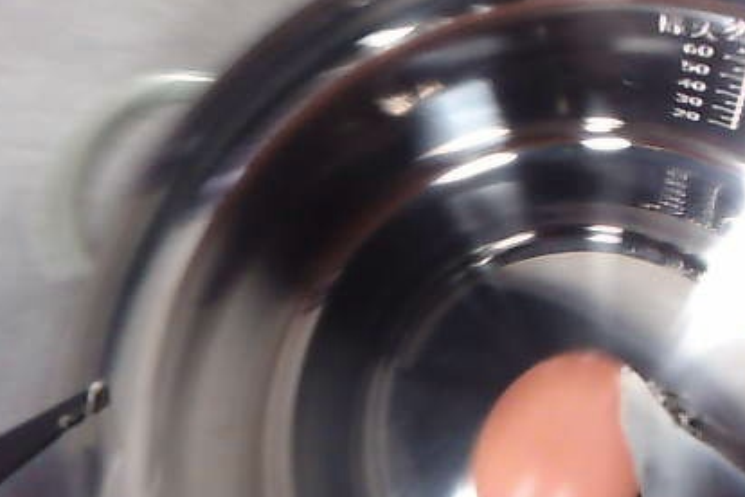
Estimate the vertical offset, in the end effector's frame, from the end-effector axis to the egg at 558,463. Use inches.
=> Down: 2.0 in
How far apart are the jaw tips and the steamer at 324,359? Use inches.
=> 4.6 in
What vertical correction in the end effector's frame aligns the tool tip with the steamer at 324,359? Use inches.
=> Down: 1.9 in
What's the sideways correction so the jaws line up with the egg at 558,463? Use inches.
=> Right: 1.8 in
